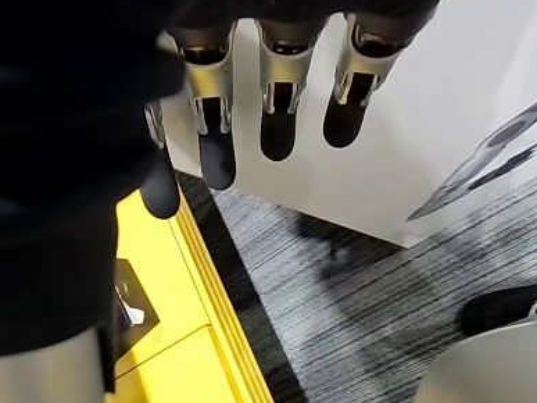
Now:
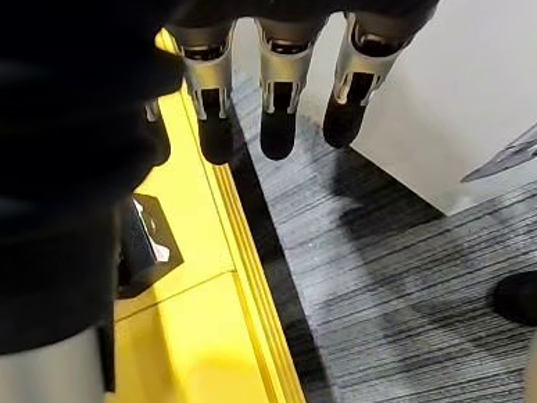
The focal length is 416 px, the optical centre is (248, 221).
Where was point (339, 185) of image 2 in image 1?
[303, 227]
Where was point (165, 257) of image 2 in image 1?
[140, 320]
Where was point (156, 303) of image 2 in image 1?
[135, 366]
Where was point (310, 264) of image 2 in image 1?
[286, 307]
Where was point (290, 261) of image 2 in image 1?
[267, 306]
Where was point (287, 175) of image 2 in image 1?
[254, 223]
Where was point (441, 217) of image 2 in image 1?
[401, 250]
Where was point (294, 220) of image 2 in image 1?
[266, 265]
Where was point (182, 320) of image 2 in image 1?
[163, 381]
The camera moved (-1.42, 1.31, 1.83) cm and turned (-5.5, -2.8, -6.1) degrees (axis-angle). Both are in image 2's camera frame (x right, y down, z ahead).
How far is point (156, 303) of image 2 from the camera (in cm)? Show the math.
In image 1: (135, 366)
Lens distortion: small
Without the rotation = (135, 366) rotated by (5.5, 2.8, 6.1) degrees = (147, 310)
Parallax in x = 147 − 156 = -9 px, too small to triangulate
Estimated depth ≈ 51.0 cm
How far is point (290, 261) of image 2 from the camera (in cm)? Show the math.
In image 1: (267, 306)
Lens distortion: small
Without the rotation = (267, 306) rotated by (5.5, 2.8, 6.1) degrees = (280, 268)
Parallax in x = 280 − 290 = -10 px
Pixels from centre = 280 − 248 = 32 px
Depth = (focal length × move right − pixels from centre × move ahead) ÷ parallax = (416 × (-1.42) − 32 × 1.83) ÷ (-10) = (-590.72 − 58.56) ÷ (-10) = -649.28 ÷ (-10) = 64.9 cm
